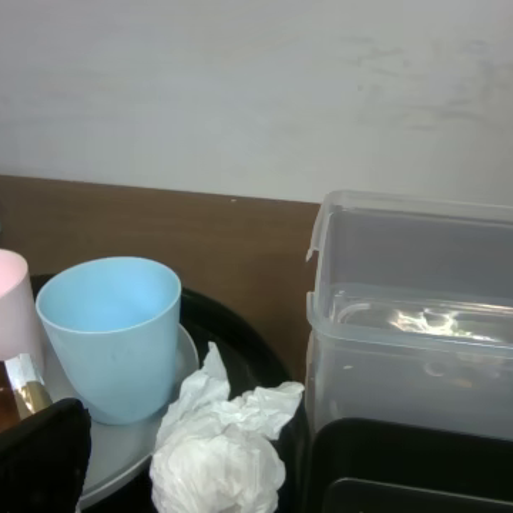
[request] Which image direction, right or left, takes a centred tool toward the blue cup? Return JSON.
[reply] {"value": "left"}
[request] If every pixel's x is replaced by the image width minus x, which side of the tissue does the blue cup land on, left or right? Return JSON.
[reply] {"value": "right"}
[request] Would a rightward sideways sweep of the gripper, in the camera's view, be the direction that could clip the tissue? Return JSON.
[reply] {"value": "no"}
